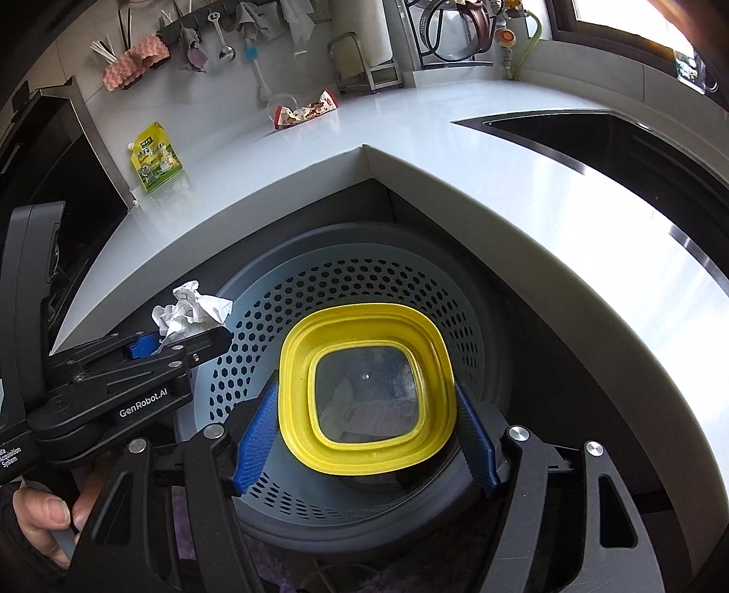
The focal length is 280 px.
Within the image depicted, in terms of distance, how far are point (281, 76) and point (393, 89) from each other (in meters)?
0.319

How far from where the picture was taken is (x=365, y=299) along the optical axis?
1.041 ft

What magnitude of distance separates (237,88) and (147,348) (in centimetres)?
73.4

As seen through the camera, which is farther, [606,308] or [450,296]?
[450,296]

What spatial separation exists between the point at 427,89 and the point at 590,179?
461 millimetres

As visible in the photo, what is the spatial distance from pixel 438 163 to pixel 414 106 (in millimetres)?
228

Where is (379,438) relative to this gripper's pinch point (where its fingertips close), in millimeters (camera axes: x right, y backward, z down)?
(4, 20, 17)

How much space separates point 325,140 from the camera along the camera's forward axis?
0.267 meters

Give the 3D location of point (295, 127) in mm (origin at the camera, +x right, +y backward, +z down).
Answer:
(-121, -390, -311)

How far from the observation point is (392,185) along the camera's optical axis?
0.219 m

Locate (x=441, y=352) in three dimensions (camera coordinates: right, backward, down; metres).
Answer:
(0.032, -0.115, 0.018)

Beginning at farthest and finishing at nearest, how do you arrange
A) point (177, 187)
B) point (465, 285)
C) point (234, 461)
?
point (177, 187) > point (465, 285) > point (234, 461)

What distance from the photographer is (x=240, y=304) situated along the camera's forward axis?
0.267 m

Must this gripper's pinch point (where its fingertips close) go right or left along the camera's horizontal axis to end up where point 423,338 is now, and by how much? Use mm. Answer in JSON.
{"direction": "right", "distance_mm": 24}

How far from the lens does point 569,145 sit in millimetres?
263

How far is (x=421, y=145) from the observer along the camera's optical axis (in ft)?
0.636

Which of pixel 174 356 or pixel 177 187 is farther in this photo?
pixel 177 187

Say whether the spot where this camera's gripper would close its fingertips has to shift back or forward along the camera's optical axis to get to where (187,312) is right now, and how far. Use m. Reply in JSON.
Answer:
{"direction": "forward", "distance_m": 0.019}

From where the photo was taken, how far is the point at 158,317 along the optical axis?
146 millimetres

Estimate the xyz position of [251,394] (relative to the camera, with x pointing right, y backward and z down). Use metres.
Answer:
(-0.127, -0.284, 0.093)

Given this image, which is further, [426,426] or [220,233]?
[220,233]

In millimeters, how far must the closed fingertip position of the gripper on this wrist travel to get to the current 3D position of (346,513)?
125

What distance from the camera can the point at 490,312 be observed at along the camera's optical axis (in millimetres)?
160

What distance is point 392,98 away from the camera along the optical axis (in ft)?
1.262

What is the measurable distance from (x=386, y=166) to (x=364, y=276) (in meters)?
0.119

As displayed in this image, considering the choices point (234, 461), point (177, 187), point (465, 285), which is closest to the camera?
point (234, 461)

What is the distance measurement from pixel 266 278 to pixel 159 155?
0.634 m
